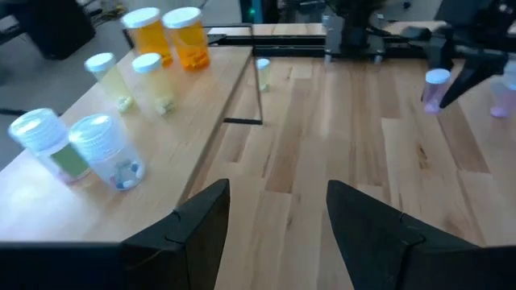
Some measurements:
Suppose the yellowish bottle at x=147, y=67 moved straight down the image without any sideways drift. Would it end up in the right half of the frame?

No

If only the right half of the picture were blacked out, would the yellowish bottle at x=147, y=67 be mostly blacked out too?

No

